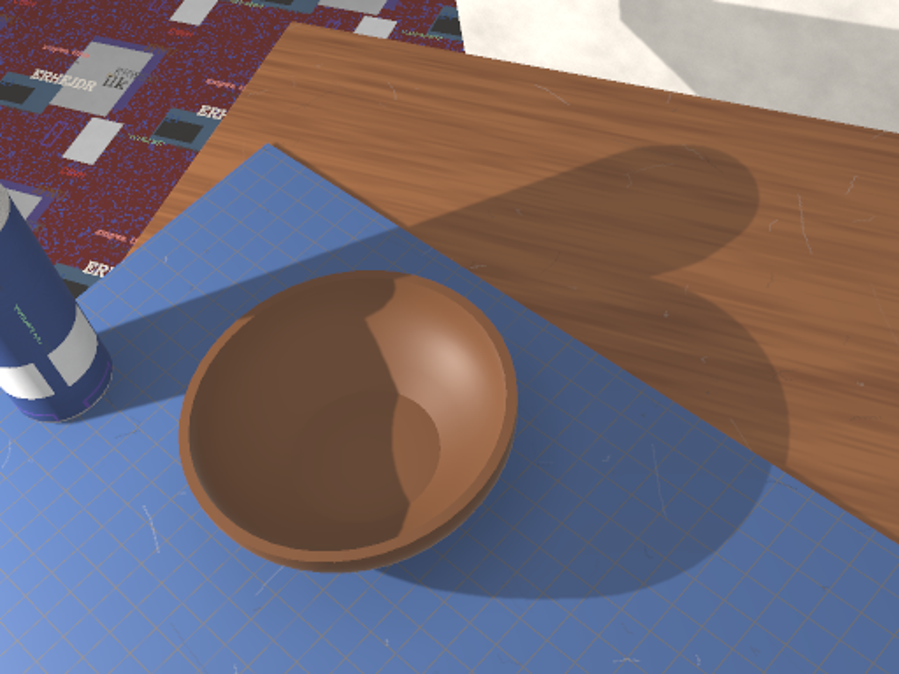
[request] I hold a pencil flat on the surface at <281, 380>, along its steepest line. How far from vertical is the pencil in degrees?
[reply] 53
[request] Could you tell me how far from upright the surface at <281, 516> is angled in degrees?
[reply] 58
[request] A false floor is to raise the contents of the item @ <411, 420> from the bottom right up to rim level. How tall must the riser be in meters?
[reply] 0.04
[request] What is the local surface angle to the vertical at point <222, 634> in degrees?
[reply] 90
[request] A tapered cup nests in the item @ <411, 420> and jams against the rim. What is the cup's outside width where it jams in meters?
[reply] 0.14
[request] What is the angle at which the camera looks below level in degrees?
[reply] 53
